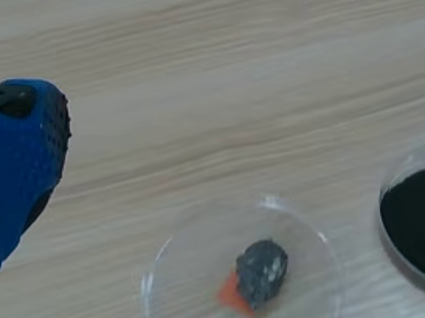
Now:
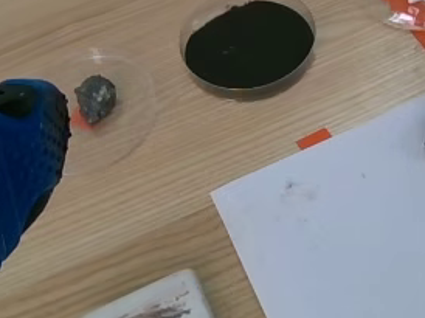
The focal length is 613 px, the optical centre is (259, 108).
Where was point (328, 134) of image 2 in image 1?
out of view
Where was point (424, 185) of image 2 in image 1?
out of view
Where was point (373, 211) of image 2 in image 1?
out of view
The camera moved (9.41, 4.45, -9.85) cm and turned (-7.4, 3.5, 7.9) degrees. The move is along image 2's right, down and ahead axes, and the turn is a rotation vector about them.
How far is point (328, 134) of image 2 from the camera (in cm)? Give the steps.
Same point in image 1: out of view, so can't triangulate
Estimated depth ≈ 35.8 cm
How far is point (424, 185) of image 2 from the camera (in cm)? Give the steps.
Same point in image 1: out of view, so can't triangulate
Estimated depth ≈ 33.2 cm
